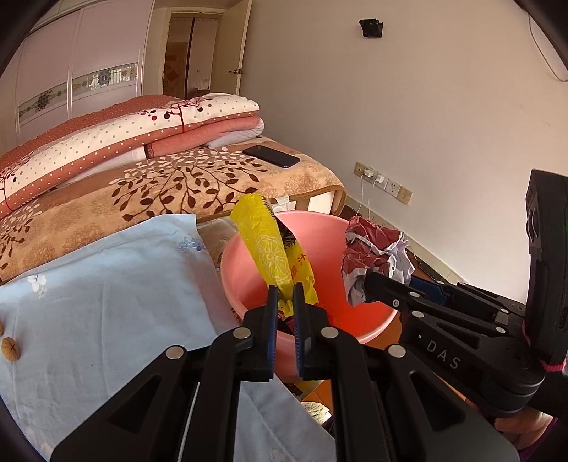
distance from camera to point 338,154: 56.4 in
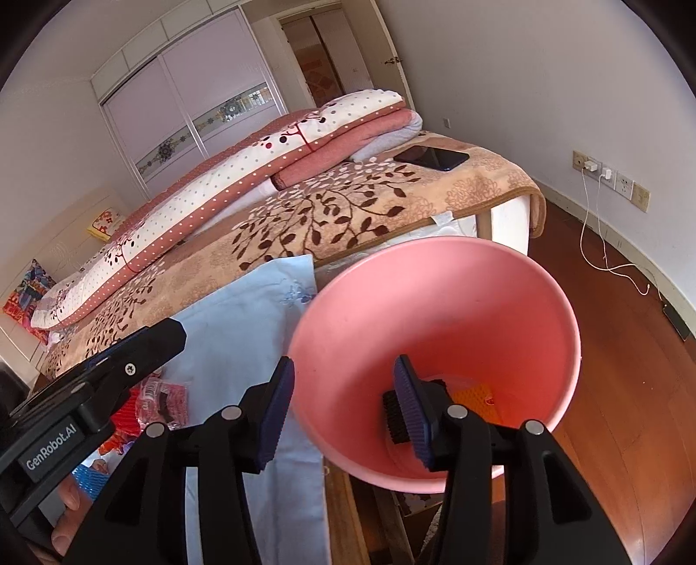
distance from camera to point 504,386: 10.8 in
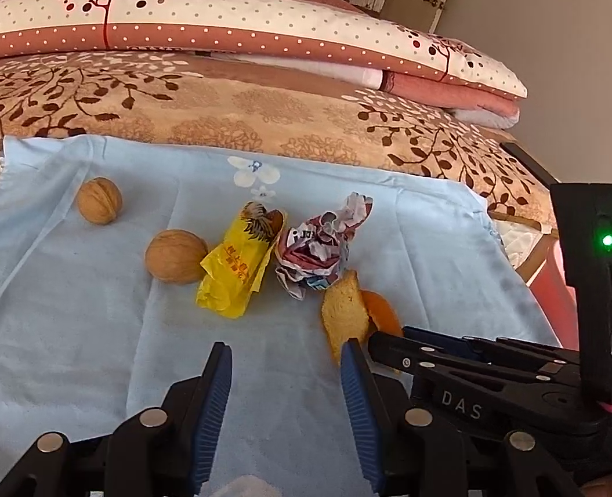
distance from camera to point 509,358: 6.7 in
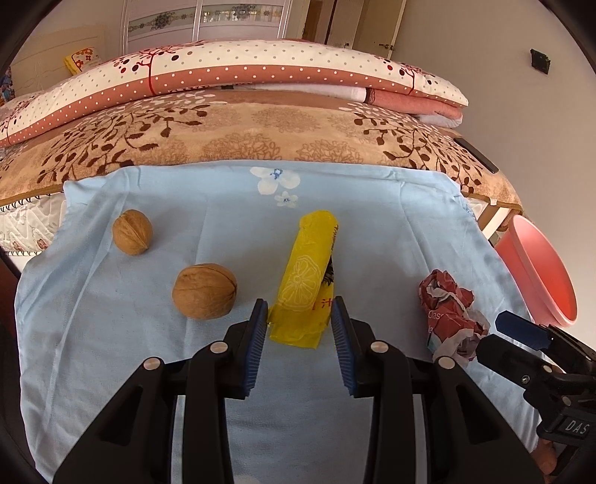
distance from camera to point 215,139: 10.5 in
